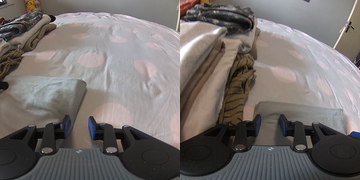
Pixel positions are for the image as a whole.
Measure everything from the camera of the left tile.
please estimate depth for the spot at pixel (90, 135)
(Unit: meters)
0.157 m

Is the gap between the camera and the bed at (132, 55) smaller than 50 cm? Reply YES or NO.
YES

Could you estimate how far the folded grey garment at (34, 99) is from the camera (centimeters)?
15.7 cm

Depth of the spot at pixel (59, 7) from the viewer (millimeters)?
1505 mm

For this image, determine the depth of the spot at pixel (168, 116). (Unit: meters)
0.170 m

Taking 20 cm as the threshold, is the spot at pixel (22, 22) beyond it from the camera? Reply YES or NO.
YES

